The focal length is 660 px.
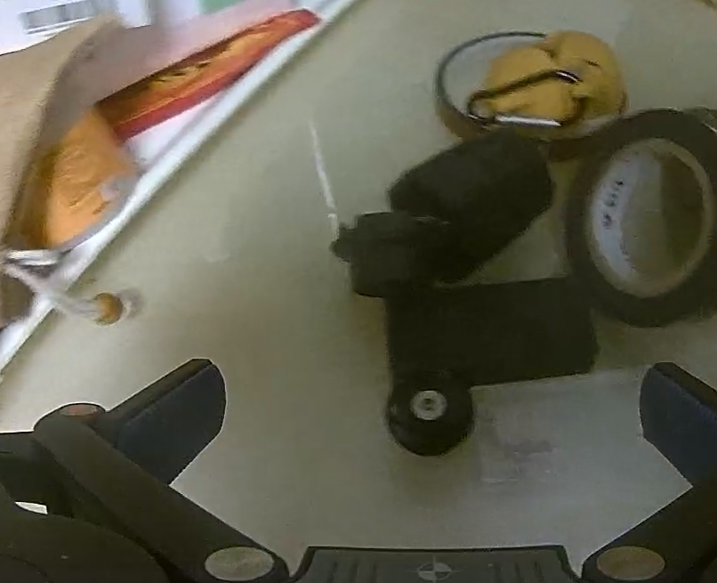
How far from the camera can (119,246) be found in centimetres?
26.4

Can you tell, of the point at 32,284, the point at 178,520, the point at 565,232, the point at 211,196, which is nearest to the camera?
the point at 178,520

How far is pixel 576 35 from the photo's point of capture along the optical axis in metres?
0.232

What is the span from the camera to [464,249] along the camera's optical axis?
21.9 centimetres

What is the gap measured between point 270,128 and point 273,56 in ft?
0.114

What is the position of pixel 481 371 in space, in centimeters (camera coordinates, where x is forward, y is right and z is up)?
(20.7, 3.9, -2.6)

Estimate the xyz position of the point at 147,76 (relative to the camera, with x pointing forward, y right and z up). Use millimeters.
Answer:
(300, -105, 102)

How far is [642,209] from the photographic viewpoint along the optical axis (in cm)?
22.8

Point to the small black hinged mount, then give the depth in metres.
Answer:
[457, 246], 0.217 metres

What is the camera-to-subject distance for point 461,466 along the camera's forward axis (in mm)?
205

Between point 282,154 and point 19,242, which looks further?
point 282,154

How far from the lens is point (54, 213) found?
0.226 metres

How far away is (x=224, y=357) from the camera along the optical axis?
234mm

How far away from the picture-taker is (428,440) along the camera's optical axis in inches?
7.12

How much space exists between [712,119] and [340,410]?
0.533ft

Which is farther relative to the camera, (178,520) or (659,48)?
(659,48)

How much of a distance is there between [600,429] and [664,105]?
0.581ft

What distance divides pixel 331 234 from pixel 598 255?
0.103 meters
